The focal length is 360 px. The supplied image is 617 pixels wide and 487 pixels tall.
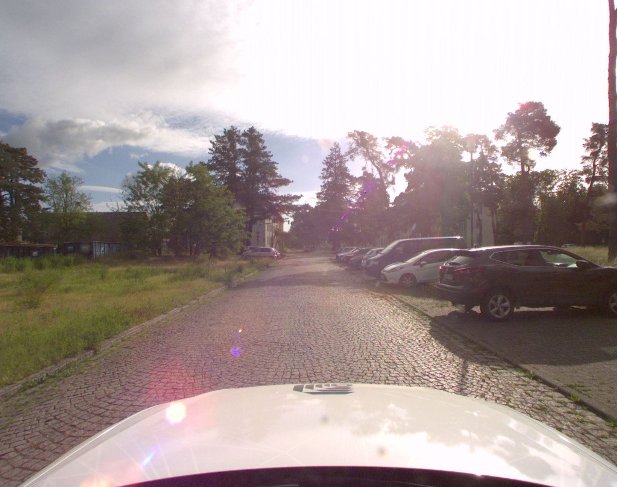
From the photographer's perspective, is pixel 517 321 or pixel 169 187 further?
pixel 169 187

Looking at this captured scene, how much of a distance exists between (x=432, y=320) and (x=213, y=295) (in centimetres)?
731

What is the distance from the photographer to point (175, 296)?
10.5 m

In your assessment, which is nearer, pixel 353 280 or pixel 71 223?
pixel 353 280

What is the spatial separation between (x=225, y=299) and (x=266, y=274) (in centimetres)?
967

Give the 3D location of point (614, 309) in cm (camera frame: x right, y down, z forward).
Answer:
(656, 140, 764)

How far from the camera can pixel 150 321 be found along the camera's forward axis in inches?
310

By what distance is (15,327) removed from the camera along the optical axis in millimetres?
6906

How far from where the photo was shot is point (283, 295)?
11.4 metres

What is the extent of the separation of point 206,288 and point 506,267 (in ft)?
31.5

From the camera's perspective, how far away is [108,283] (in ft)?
45.5

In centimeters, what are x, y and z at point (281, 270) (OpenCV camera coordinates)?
(-173, 176, 2426)

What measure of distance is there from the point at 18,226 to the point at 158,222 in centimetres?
4058

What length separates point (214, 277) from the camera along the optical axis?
15.9m

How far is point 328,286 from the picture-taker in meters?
14.0

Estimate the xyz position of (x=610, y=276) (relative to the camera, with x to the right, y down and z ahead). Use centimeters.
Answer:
(640, 68, 755)

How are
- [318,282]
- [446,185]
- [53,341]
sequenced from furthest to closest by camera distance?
1. [446,185]
2. [318,282]
3. [53,341]

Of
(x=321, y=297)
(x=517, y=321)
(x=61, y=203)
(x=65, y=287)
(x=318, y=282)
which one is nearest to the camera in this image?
(x=517, y=321)

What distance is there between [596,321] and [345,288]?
7.76 meters

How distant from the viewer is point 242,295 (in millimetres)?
12033

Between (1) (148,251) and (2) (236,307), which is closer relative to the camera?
(2) (236,307)

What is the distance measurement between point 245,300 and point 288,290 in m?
2.62

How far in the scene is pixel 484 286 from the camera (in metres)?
7.50
